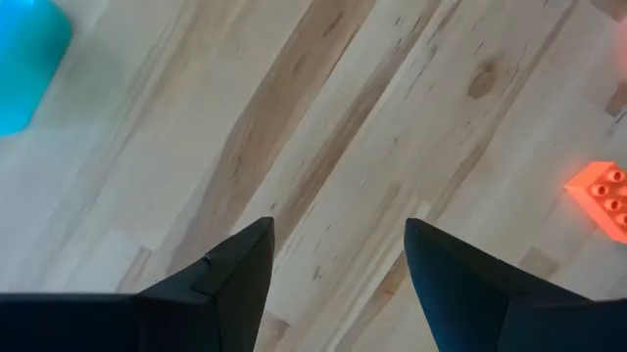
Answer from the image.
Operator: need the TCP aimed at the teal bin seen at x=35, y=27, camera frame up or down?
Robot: up
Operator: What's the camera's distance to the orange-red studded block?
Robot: 24.7 centimetres
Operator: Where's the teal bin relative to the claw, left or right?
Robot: left
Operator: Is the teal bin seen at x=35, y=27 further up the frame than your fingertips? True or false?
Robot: true
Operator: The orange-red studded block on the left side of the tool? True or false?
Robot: false
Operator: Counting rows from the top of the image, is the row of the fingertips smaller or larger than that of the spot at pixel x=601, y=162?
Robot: larger
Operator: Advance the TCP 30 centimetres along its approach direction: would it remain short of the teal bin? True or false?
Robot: false
